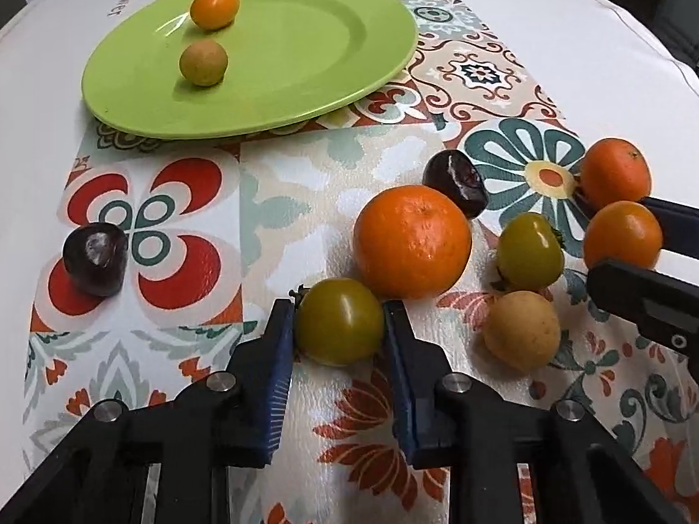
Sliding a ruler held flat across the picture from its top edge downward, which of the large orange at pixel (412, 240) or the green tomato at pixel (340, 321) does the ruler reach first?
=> the large orange
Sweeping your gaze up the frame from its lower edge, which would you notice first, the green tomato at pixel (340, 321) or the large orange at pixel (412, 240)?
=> the green tomato
